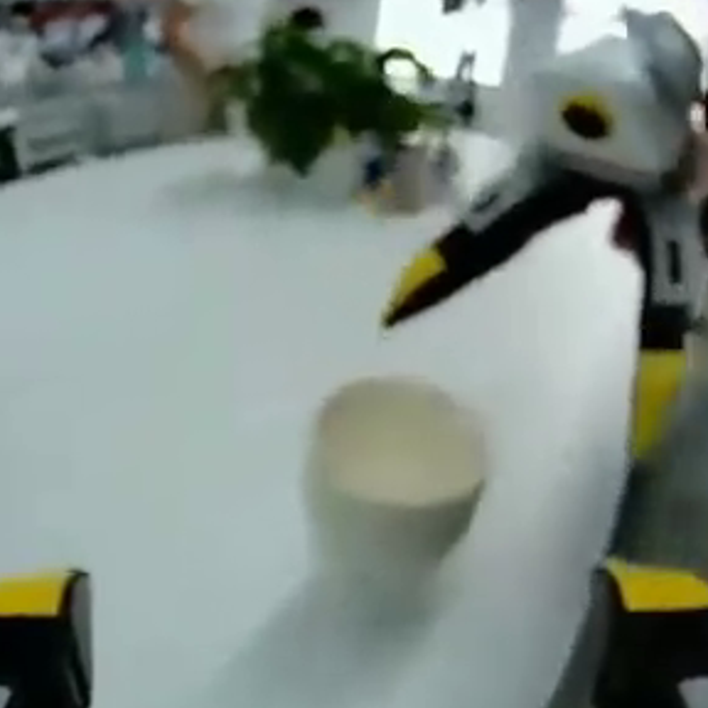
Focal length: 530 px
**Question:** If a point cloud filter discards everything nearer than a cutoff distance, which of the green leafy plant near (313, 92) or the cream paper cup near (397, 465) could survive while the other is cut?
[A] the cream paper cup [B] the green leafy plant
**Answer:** B

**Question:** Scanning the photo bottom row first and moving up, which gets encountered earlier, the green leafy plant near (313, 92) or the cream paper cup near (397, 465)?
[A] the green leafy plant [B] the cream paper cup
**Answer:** B

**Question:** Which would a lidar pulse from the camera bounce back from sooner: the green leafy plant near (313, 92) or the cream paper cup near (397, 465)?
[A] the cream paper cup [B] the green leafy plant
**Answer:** A

